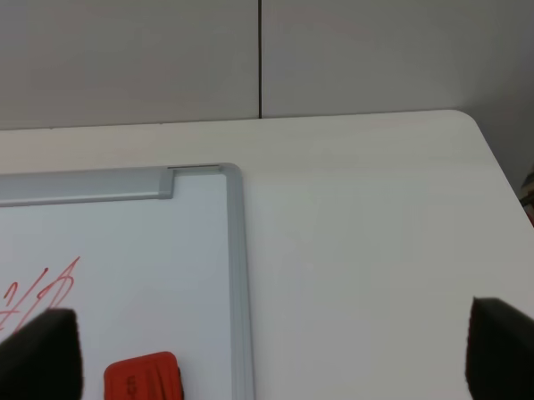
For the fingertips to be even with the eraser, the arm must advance 218 mm.
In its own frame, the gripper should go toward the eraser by 79 mm left and 207 mm down.
